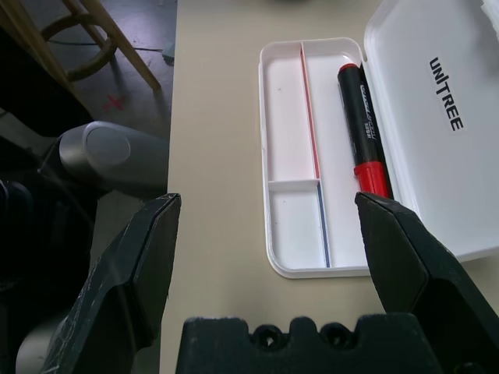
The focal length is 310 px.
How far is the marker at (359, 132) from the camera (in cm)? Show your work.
True size ~ 1.9 cm
Edge pixels: (349, 134), (376, 129)
Size in the image = sqrt((376 - 349)**2 + (134 - 129)**2) = 27 px
Depth = focal length * true size / size in the image = 310 * 1.9 / 27 = 21.8 cm
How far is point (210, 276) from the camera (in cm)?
20.2
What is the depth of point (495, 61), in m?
0.154
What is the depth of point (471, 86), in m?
0.166
